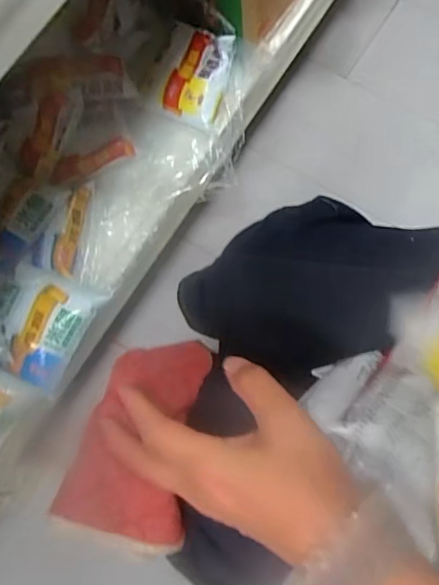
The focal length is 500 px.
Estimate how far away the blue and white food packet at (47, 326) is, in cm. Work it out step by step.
Endpoints: (79, 285), (23, 380)
Actual size: about 12.6 cm
Apparent size = sqrt((79 - 23)^2 + (380 - 285)^2) = 110 px
Distance from the camera = focal length * actual size / apparent size = 500 * 12.6 / 110 = 57.3 cm
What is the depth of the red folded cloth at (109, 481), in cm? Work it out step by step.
Endpoints: (194, 340), (125, 540)
Actual size: about 12.9 cm
Apparent size = sqrt((194 - 125)^2 + (540 - 340)^2) = 212 px
Distance from the camera = focal length * actual size / apparent size = 500 * 12.9 / 212 = 30.4 cm
